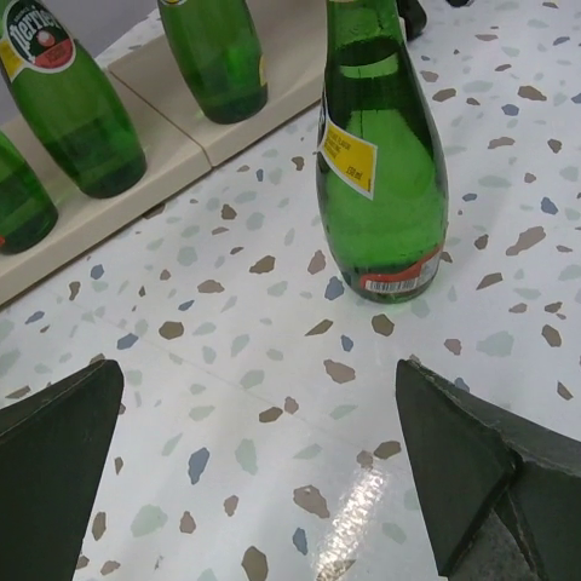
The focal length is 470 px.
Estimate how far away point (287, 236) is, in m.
0.347
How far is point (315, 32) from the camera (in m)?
0.470
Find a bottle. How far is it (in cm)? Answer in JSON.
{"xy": [379, 160], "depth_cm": 21.0}
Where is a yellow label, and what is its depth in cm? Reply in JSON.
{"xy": [13, 63], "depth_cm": 30.1}
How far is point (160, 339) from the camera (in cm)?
31.9
